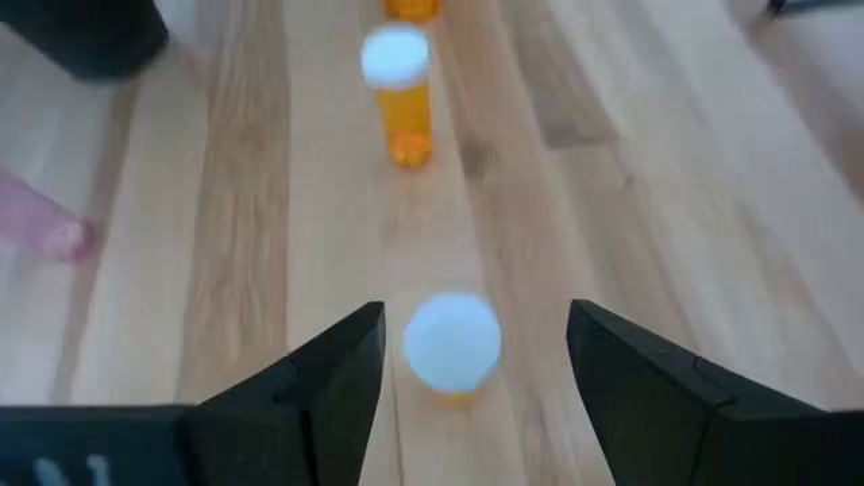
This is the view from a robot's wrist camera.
After a left-right flip of the picture, where would the pink bottle at (37, 223) sit relative to the orange medicine bottle at (394, 61): left or right?
right
If you walked around to the far side and faced the camera, would the orange medicine bottle at (394, 61) be on your left or right relative to the pink bottle at (37, 223)?
left
